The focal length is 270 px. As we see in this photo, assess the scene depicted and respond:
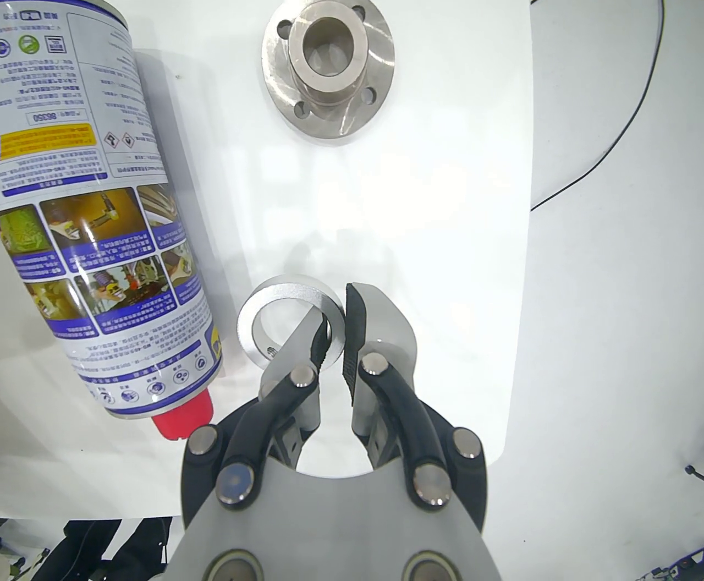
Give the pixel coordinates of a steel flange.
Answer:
(327,71)

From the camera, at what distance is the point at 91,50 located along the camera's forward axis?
7.8cm

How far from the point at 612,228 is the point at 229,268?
3.233ft

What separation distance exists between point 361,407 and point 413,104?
13.9cm

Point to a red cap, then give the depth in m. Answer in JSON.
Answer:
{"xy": [181, 419], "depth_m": 0.150}

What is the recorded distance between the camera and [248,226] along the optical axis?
0.493 feet

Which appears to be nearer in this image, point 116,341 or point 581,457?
point 116,341

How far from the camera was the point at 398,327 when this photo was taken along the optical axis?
0.092 m

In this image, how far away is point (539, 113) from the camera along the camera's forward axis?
0.593 meters

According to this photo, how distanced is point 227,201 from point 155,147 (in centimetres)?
4.1

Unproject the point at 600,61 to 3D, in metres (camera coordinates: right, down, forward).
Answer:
(0.583, -0.523, 0.558)

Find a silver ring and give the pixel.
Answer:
[286,286]

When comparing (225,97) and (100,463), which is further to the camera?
(100,463)

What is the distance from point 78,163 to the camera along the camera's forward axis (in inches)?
3.25

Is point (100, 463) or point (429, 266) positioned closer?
point (429, 266)

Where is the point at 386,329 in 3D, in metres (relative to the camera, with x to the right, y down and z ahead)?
(0.012, 0.016, 0.090)

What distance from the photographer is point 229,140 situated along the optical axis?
13.2 centimetres

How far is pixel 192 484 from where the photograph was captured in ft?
0.203

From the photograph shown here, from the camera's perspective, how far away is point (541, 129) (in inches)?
23.90

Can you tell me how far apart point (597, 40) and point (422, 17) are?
813 millimetres
